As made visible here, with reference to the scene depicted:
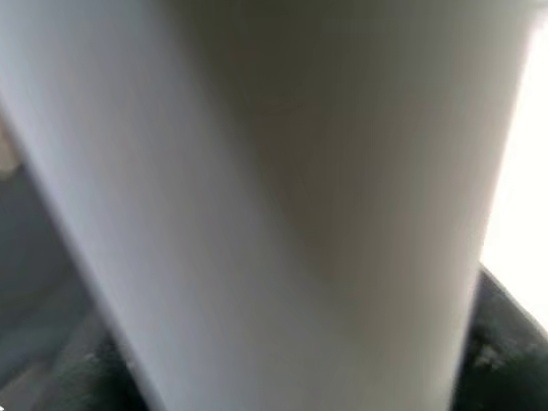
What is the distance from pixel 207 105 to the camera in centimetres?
4.2

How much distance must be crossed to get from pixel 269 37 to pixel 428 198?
25 mm

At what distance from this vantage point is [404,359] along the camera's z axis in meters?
0.058

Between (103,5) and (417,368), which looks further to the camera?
(417,368)

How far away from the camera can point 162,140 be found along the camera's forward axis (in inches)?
1.74

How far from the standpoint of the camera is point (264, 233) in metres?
0.048

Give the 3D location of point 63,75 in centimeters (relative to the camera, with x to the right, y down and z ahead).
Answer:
(-2.2, -1.3, 4.1)

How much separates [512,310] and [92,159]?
70 millimetres

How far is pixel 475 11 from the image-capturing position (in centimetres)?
4.1

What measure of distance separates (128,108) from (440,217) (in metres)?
0.038

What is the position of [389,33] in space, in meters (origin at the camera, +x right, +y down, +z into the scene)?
(0.011, -0.017, 0.039)

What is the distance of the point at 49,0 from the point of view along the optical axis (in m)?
0.037

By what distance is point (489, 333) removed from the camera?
0.070 metres

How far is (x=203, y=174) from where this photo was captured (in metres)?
0.045

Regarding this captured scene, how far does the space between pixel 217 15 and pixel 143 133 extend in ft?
0.048

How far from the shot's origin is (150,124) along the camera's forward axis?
43 millimetres

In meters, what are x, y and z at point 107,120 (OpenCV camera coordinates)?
(-0.018, -0.009, 0.043)

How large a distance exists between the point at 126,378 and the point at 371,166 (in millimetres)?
48

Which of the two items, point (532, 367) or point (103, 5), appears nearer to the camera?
point (103, 5)

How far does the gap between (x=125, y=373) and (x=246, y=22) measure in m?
0.053
